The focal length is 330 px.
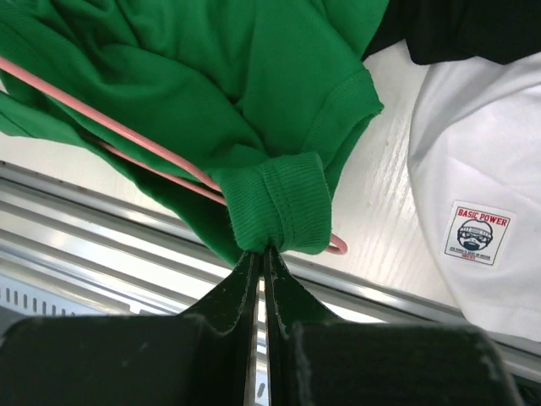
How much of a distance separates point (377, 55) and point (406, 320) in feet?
0.65

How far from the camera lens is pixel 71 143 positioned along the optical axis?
229 mm

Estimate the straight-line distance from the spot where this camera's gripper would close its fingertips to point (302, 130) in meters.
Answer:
0.10

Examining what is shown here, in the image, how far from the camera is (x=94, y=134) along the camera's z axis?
0.22 metres

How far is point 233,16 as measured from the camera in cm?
21.6

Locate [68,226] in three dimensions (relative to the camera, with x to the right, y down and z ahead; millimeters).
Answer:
(-186, 19, 302)

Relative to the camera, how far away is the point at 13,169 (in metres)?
0.30

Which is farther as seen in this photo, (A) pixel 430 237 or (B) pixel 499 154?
(A) pixel 430 237

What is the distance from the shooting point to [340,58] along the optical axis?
0.616 ft

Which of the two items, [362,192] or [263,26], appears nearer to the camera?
[263,26]

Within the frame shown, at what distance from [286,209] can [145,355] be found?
0.355ft

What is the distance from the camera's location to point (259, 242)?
0.439 ft

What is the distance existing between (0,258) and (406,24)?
0.40 metres

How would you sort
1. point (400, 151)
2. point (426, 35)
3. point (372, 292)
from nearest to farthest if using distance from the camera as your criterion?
1. point (426, 35)
2. point (400, 151)
3. point (372, 292)

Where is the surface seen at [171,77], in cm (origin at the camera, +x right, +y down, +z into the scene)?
(-6.6, -8.5, 21.9)

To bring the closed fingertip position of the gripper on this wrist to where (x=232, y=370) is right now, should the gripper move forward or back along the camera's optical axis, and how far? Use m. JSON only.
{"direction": "back", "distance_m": 0.097}

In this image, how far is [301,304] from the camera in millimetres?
83

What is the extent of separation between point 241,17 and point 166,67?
5.9 centimetres

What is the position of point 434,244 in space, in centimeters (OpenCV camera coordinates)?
(11.7, 2.7, 23.6)

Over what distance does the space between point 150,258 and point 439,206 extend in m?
0.24

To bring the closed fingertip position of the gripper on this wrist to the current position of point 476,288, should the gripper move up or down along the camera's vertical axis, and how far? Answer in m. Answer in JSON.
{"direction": "down", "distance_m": 0.039}

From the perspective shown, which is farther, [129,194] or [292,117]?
[129,194]

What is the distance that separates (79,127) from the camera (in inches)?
8.47

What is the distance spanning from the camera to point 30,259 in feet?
1.05

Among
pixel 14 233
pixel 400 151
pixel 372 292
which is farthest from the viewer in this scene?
pixel 14 233

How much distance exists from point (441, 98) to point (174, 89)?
0.567 ft

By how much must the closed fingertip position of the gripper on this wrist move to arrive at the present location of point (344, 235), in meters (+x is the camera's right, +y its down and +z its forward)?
(0.060, 0.003, 0.104)
